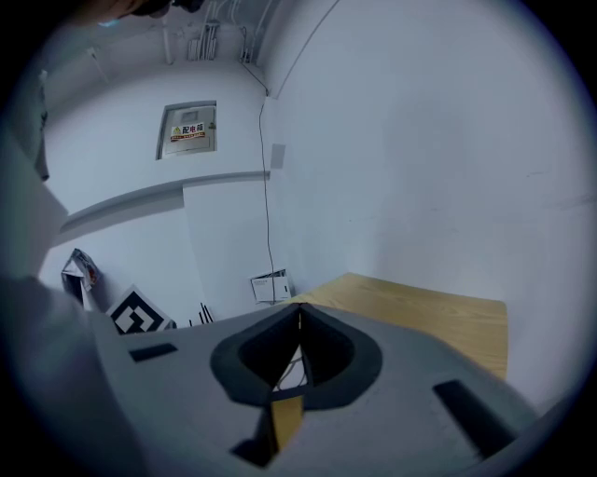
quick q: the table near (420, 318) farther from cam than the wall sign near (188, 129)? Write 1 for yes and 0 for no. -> 0
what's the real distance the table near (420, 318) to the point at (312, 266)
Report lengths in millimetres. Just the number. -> 705
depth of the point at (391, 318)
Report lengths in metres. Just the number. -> 0.285
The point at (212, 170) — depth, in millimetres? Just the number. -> 827
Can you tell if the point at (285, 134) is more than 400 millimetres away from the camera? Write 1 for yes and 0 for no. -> 1
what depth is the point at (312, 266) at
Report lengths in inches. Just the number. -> 36.3
